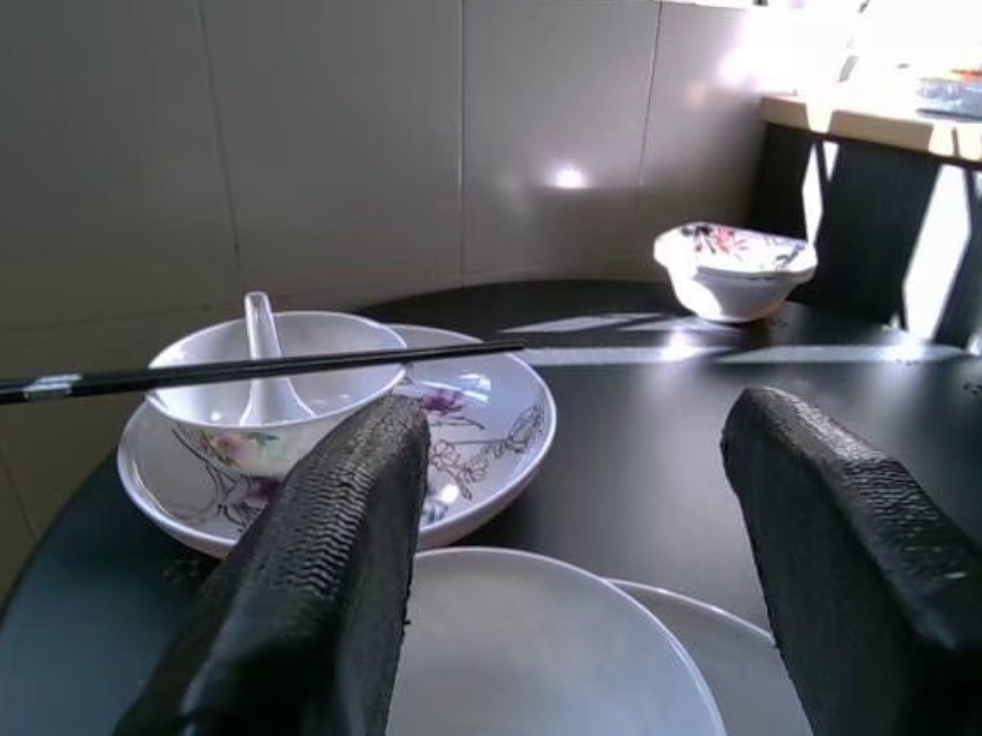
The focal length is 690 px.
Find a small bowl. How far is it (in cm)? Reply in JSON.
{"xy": [732, 275], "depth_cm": 55.4}
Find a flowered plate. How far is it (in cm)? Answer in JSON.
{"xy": [488, 404], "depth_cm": 40.8}
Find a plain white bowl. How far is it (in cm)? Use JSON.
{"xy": [541, 681], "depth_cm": 23.3}
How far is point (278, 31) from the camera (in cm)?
49.5
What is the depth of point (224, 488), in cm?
33.7
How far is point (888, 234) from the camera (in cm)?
64.5
